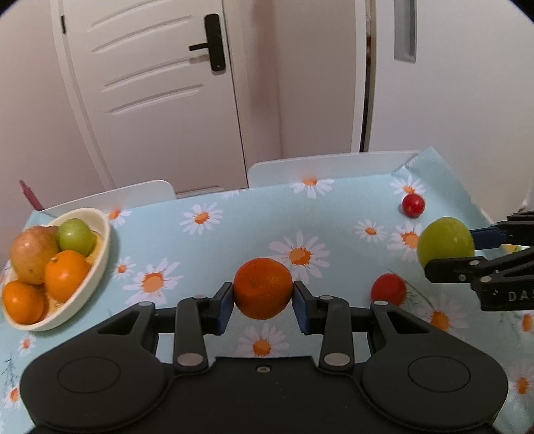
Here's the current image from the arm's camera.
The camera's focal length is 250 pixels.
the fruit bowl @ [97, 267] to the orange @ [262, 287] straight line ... 192 millimetres
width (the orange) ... 33 millimetres
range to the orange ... 127 millimetres
